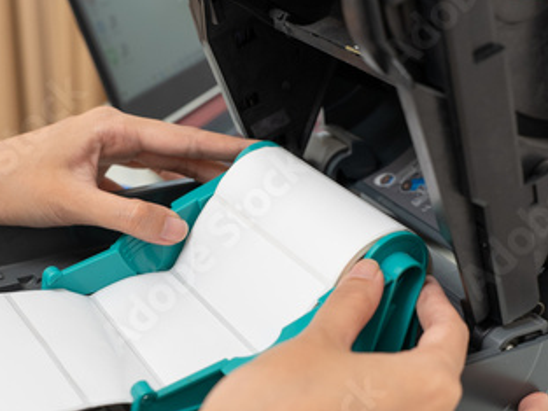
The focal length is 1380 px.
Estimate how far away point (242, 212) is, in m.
0.63
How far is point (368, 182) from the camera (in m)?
0.76
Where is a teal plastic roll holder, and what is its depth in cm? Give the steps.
Pixel: (200, 383)
Endpoints: (42, 285), (417, 292)
Span in the image = √((417 - 42)² + (292 - 285)²) = 375 px
Actual span ≈ 16.0 cm
Distance = focal length · actual span / span in the image = 1380 · 16.0 / 375 = 58.9 cm
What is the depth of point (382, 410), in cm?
51.5
